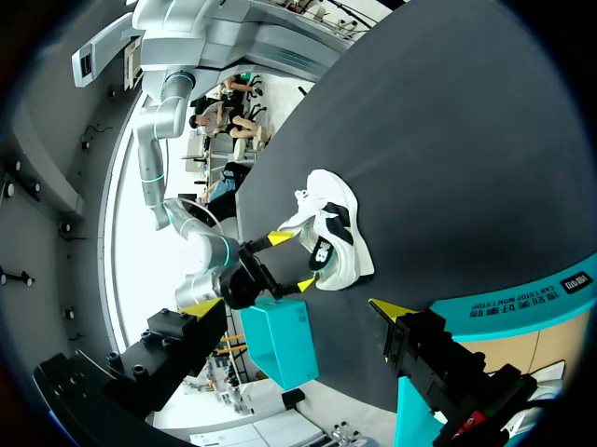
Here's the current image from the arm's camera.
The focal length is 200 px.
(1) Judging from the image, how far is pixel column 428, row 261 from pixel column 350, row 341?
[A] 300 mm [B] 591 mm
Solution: A
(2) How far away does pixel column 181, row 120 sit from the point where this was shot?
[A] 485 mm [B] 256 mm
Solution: A
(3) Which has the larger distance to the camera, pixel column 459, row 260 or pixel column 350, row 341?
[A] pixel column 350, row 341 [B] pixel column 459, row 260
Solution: A
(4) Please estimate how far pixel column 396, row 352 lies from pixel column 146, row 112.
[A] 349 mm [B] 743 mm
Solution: B
